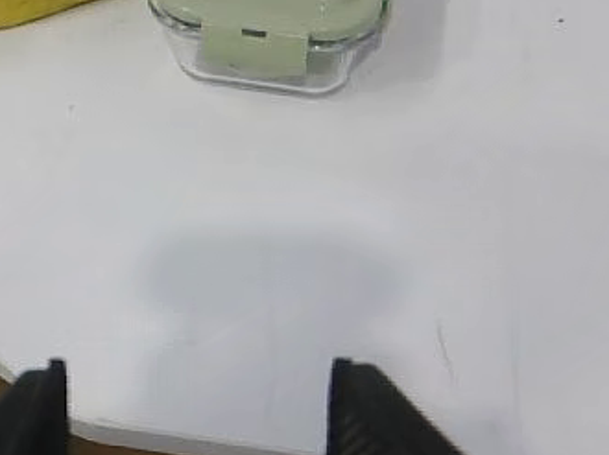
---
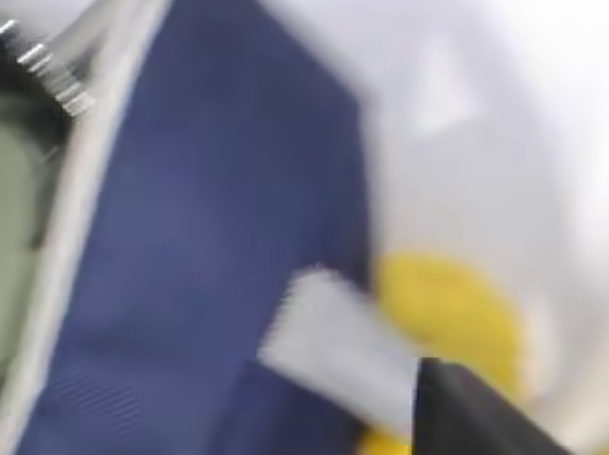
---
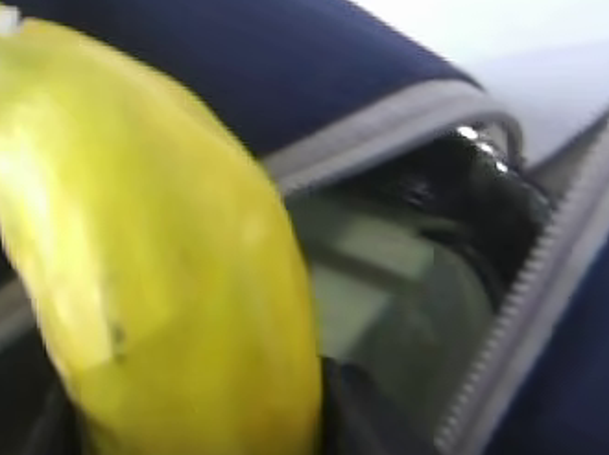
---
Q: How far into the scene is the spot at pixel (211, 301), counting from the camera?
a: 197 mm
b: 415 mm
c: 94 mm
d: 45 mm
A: c
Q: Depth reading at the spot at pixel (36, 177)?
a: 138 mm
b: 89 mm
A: b
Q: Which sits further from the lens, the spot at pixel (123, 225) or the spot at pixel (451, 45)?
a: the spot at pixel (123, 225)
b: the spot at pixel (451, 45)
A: b
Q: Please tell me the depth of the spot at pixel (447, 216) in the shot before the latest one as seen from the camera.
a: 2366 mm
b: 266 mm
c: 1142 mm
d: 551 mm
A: b
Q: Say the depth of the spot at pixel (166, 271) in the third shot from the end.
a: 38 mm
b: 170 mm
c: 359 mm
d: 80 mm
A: c
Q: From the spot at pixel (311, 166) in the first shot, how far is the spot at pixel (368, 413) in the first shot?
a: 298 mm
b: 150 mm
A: a
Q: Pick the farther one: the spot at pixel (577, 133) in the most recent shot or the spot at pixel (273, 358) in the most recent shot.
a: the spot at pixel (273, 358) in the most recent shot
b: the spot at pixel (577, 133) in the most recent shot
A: b
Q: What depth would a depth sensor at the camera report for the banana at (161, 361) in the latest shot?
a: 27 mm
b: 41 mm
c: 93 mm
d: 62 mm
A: c
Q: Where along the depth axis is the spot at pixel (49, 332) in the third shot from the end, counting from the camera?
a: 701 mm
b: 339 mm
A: b
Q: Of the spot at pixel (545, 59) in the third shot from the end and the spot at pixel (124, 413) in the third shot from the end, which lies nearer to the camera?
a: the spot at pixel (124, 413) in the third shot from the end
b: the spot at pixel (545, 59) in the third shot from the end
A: a
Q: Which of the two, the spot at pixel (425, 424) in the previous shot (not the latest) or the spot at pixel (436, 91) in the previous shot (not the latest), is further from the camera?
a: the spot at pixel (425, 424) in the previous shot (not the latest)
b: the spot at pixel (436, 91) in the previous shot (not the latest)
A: b
